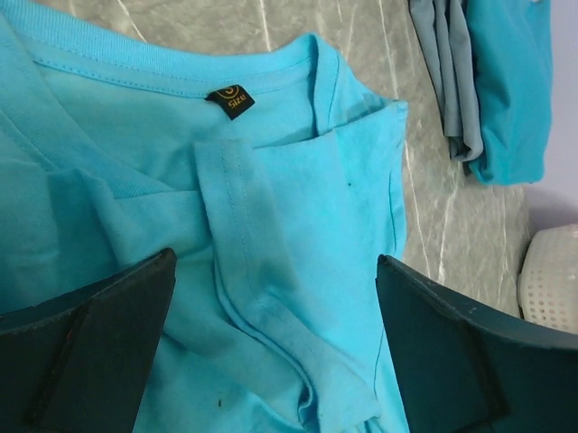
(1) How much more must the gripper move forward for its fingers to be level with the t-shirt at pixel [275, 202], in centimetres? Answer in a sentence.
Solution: The t-shirt at pixel [275, 202] is 4.5 cm ahead.
